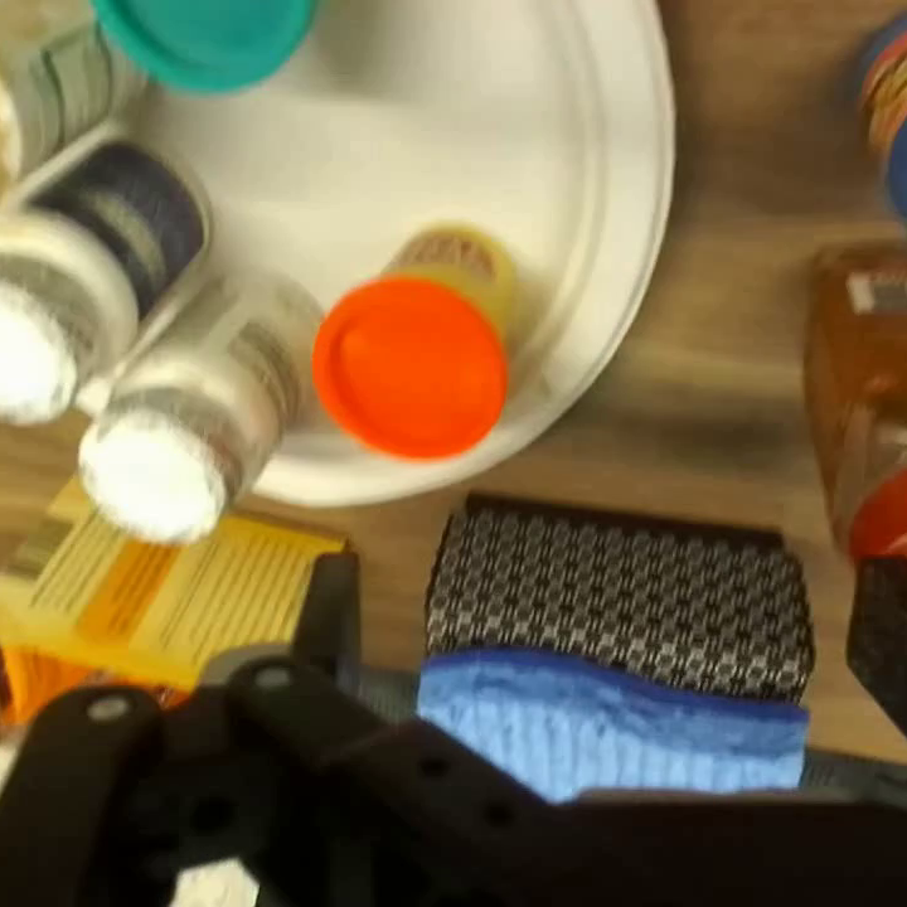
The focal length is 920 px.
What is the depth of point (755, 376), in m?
0.280
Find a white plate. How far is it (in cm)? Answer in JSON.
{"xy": [473, 111], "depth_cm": 24.8}
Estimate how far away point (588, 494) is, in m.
0.320
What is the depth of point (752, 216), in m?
0.251
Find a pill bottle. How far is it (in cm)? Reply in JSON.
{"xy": [182, 439], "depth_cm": 22.7}
